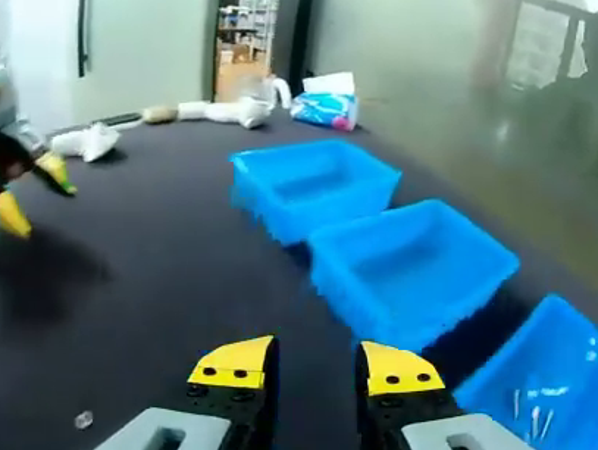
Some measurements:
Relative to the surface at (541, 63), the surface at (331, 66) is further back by 38.7 cm.
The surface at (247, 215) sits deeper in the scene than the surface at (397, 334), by 16.5 cm.
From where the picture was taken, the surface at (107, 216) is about 30.4 cm away.
